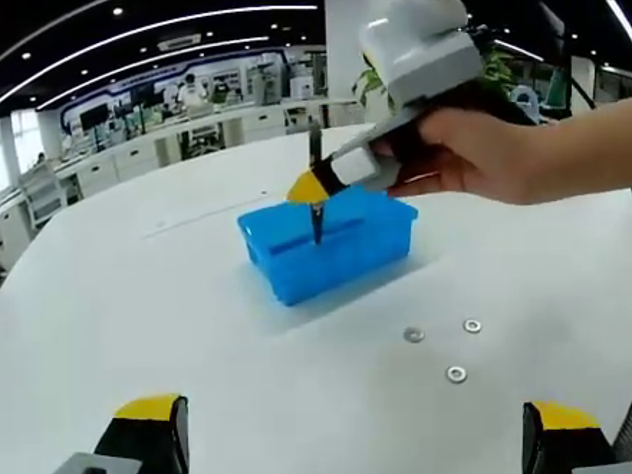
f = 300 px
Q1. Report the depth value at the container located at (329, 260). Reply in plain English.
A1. Looks like 0.279 metres.

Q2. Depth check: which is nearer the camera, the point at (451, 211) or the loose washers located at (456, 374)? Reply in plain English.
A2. The loose washers located at (456, 374), I think.

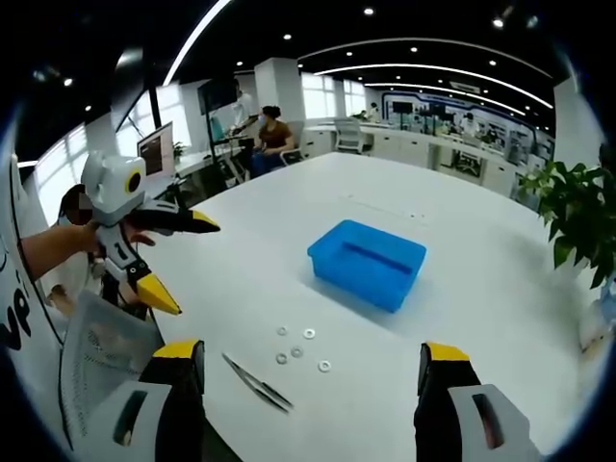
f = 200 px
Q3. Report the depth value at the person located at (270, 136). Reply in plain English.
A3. Looks like 1.945 metres.

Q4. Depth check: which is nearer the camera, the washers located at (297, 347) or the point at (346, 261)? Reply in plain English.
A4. The washers located at (297, 347), I think.

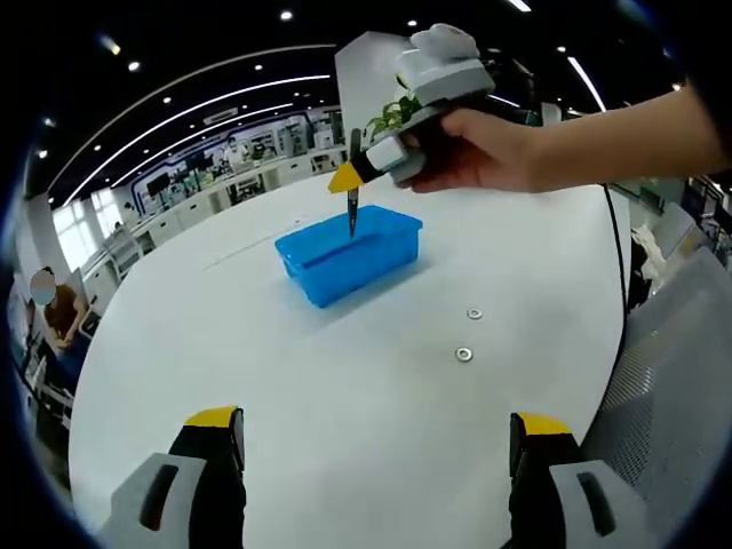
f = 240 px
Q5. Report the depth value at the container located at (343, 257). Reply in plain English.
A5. Looks like 0.249 metres.

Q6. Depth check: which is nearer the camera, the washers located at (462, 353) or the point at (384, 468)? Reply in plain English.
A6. The point at (384, 468), I think.

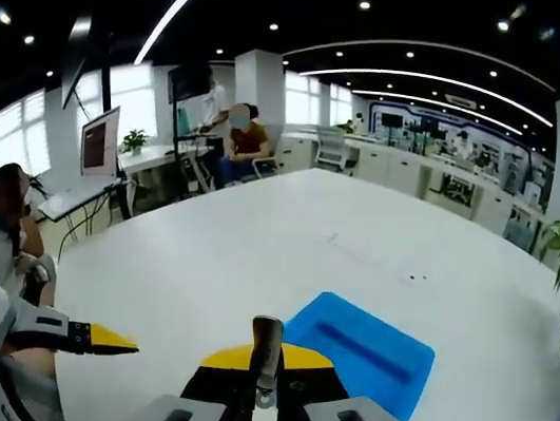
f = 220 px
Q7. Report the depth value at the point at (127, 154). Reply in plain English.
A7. Looks like 2.458 metres.

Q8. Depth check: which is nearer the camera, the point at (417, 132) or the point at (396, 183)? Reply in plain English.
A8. The point at (396, 183), I think.

